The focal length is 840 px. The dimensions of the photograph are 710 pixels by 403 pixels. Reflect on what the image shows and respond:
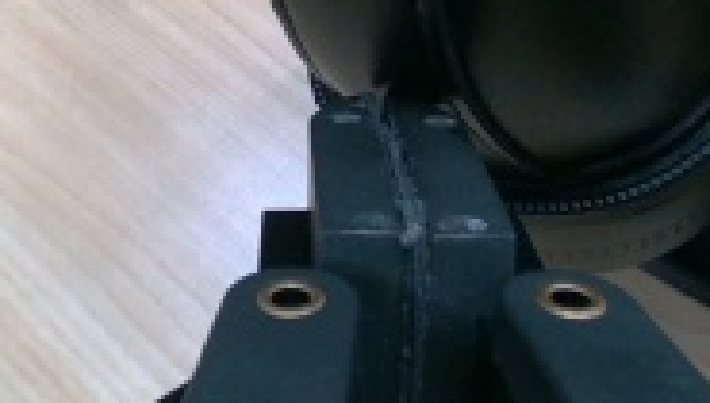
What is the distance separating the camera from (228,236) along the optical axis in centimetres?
28.2

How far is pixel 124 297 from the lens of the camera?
0.909 feet

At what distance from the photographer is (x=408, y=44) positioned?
3.86 inches

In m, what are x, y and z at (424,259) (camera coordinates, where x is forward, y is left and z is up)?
(0.081, -0.006, -0.005)

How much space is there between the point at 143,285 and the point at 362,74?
182 mm

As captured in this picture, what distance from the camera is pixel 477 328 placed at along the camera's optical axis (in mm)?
83

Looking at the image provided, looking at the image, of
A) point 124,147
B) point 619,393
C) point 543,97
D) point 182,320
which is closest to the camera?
point 619,393

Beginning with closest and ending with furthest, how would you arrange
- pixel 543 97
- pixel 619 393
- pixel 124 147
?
pixel 619 393 < pixel 543 97 < pixel 124 147

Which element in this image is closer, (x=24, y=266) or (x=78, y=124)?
(x=24, y=266)

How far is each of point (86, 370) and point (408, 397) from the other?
0.670 feet

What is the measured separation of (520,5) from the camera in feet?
0.290

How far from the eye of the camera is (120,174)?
30.1cm

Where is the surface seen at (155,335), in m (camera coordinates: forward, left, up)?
(0.269, 0.064, -0.043)

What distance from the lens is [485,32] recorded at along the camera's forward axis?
0.301 feet

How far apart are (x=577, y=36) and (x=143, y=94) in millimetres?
251

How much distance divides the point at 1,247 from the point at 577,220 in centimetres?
22.5

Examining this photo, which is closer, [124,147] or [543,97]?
[543,97]

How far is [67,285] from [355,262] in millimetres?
224

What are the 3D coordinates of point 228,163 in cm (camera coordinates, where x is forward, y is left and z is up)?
(29.7, 4.6, 1.4)

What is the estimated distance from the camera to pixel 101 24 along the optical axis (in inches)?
13.44

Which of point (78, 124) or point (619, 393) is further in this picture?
point (78, 124)

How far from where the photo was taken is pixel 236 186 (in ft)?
0.961

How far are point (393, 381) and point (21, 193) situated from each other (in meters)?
0.254
